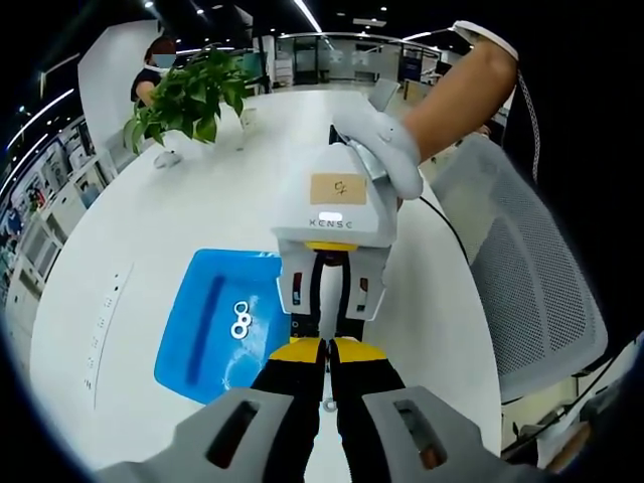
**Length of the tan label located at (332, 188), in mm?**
25 millimetres, roughly.

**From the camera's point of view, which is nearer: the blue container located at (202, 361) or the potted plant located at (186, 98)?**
The blue container is closest.

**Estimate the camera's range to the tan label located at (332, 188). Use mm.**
Approximately 96 millimetres.

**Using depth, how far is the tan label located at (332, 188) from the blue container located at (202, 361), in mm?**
About 231 millimetres.

